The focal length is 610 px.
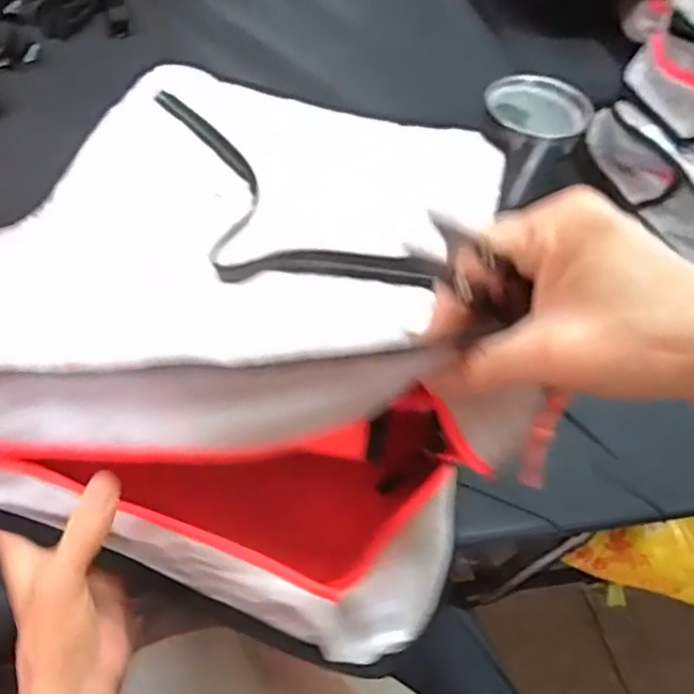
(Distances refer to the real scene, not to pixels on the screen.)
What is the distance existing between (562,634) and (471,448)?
107.7cm

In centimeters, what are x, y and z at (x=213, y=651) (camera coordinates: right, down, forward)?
(-10.9, 24.6, 45.0)

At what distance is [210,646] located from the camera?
45.1 cm

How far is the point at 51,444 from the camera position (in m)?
0.283

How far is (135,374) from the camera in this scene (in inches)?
10.94

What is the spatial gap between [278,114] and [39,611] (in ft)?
1.676

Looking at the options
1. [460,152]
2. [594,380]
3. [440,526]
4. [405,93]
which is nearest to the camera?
[594,380]

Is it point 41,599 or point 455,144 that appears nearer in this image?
point 41,599

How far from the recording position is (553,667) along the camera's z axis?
1166 millimetres

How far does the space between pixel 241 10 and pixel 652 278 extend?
876mm

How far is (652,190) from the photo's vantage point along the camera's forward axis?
78.0cm

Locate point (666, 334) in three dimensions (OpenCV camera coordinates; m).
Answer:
(0.108, 0.000, 0.253)

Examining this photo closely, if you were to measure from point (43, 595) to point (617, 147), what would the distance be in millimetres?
748

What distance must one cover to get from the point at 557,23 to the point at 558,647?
1.062m

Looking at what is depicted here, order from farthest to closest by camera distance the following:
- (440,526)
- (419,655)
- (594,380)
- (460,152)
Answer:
(460,152) → (419,655) → (440,526) → (594,380)

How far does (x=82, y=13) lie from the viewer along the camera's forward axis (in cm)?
84.2

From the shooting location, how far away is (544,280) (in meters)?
0.266

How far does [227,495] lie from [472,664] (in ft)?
0.903

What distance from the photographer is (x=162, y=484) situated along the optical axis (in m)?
0.353

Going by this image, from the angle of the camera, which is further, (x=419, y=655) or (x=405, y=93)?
(x=405, y=93)

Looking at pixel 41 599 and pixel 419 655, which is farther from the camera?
pixel 419 655

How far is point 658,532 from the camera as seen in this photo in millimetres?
758

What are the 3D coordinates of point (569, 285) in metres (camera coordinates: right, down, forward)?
(0.078, -0.019, 0.261)
